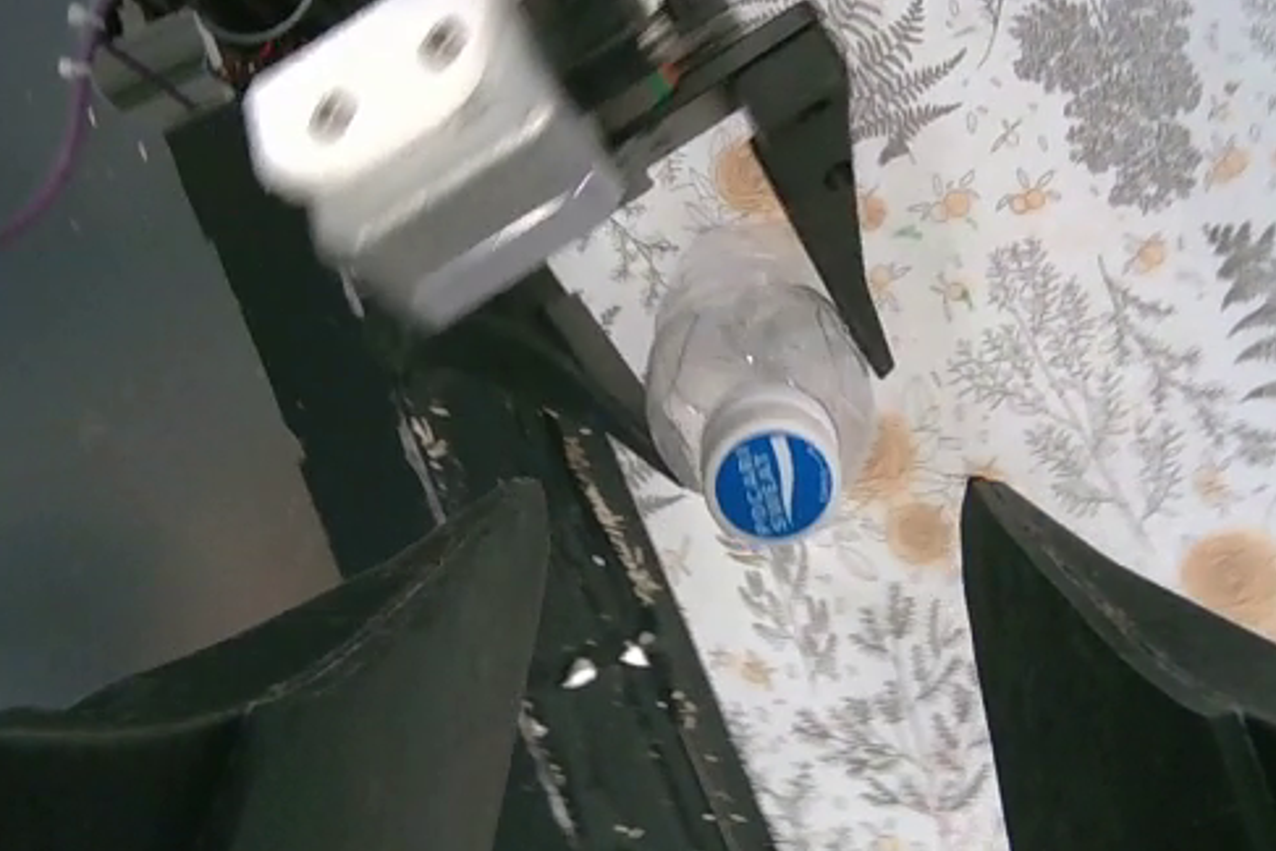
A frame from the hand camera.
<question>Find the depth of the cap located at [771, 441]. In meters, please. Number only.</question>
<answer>0.213</answer>
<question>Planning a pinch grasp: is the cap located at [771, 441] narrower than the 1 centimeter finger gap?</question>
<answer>No</answer>
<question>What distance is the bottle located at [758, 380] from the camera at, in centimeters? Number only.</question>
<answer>23.9</answer>
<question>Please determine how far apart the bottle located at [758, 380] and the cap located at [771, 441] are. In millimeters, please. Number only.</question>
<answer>29</answer>
